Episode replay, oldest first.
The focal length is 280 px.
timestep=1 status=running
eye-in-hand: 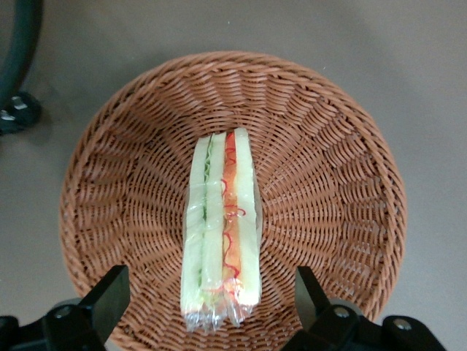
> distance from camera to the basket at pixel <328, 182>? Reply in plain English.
The image puts the basket at pixel <328, 182> at a depth of 27.3 cm.
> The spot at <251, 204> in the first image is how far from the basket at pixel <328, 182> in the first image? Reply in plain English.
Going straight from the basket at pixel <328, 182> in the first image to the spot at <251, 204> in the first image covers 10.8 cm.
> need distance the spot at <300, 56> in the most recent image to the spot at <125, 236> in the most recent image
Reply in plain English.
The vector from the spot at <300, 56> in the most recent image to the spot at <125, 236> in the most recent image has a length of 24.6 cm.
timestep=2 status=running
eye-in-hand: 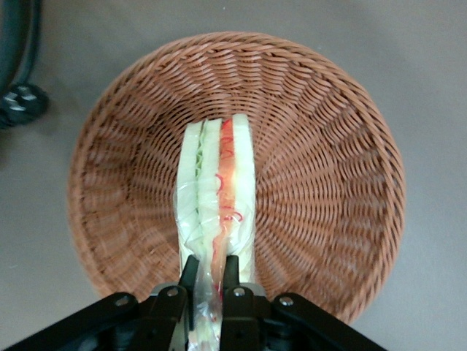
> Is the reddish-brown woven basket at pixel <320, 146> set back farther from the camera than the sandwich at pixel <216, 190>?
Yes
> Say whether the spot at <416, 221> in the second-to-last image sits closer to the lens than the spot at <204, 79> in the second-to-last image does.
No
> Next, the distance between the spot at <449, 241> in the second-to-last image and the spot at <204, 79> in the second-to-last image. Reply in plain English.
Between the spot at <449, 241> in the second-to-last image and the spot at <204, 79> in the second-to-last image, the distance is 29.5 cm.
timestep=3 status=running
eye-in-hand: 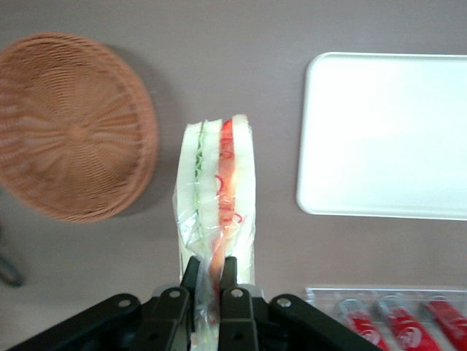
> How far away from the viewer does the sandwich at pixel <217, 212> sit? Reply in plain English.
Along the camera's viewing axis, the sandwich at pixel <217, 212> is 16.3 cm out.
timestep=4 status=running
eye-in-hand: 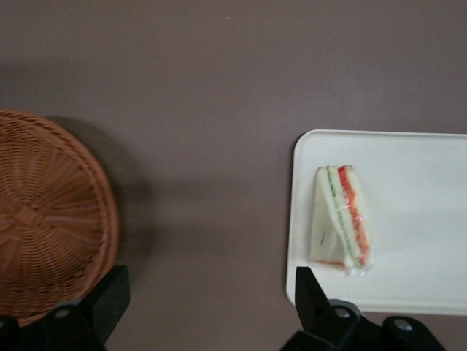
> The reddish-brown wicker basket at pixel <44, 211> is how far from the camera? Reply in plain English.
The distance between the lens and the reddish-brown wicker basket at pixel <44, 211> is 41.3 cm.
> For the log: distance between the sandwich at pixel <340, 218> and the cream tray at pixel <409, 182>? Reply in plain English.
A straight line from the sandwich at pixel <340, 218> to the cream tray at pixel <409, 182> would be 11.8 cm long.
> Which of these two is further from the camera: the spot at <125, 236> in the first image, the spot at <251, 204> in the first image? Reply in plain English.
For the spot at <125, 236> in the first image versus the spot at <251, 204> in the first image, the deeper object is the spot at <125, 236> in the first image.
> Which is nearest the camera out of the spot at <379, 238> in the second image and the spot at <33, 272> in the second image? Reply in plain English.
Of the spot at <379, 238> in the second image and the spot at <33, 272> in the second image, the camera is closer to the spot at <379, 238> in the second image.
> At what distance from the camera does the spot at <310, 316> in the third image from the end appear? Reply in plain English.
As far as I can tell, the spot at <310, 316> in the third image from the end is 10.0 cm from the camera.
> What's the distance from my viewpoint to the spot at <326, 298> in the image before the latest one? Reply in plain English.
The distance from the camera to the spot at <326, 298> in the image before the latest one is 55.1 cm.
